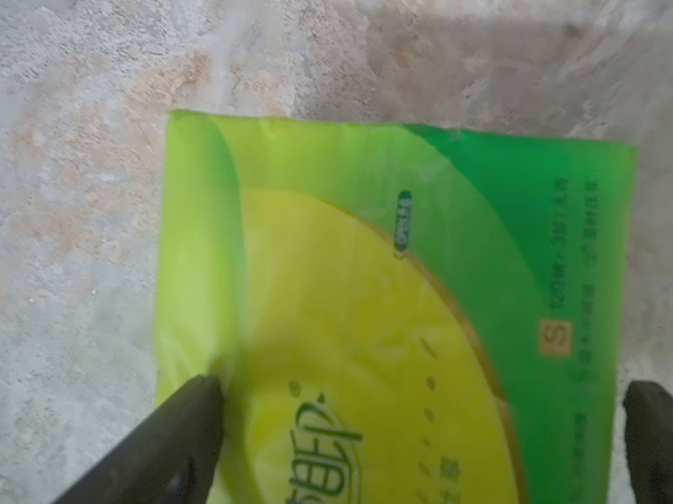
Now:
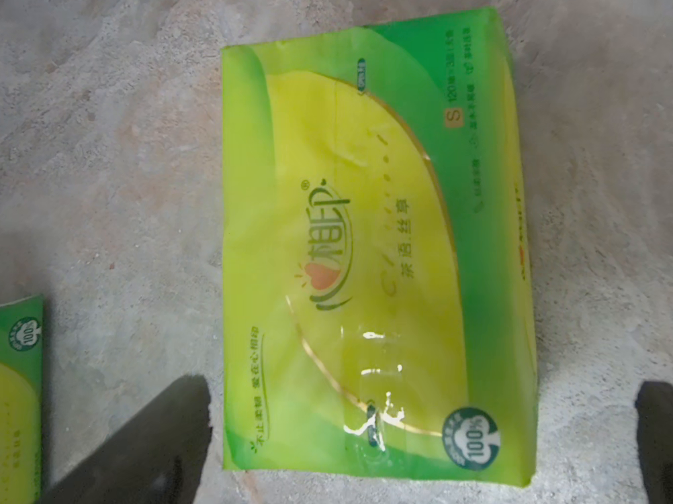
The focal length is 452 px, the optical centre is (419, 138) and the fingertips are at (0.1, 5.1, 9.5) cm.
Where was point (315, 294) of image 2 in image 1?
out of view
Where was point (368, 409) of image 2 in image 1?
out of view
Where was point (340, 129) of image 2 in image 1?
[359, 312]
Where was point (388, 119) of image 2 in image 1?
[442, 315]
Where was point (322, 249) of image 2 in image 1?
[309, 501]
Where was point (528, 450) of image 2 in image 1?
out of view
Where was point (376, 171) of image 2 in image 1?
[412, 399]
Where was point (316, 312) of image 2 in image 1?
out of view
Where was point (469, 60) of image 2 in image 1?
[592, 241]
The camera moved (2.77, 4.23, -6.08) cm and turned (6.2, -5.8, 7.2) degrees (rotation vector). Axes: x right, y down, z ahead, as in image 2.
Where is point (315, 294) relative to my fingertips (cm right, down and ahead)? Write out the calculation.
Match in image 1: out of view, so can't triangulate
Depth by eye ≈ 14.0 cm
Right of the camera ≈ -3.2 cm
Down from the camera ≈ 4.5 cm
From the fingertips = (right, down, depth) − fingertips = (-3.2, 4.5, 14.0) − (0.1, 5.1, 9.5) = (-3.3, -0.6, 4.5) cm
Between the fingers? no
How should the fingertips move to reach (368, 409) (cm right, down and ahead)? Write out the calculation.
Match in image 1: out of view, so can't triangulate
Depth by eye ≈ 13.1 cm
Right of the camera ≈ -1.5 cm
Down from the camera ≈ 7.3 cm
From the fingertips = (right, down, depth) − fingertips = (-1.5, 7.3, 13.1) − (0.1, 5.1, 9.5) = (-1.6, 2.2, 3.6) cm
Between the fingers? no
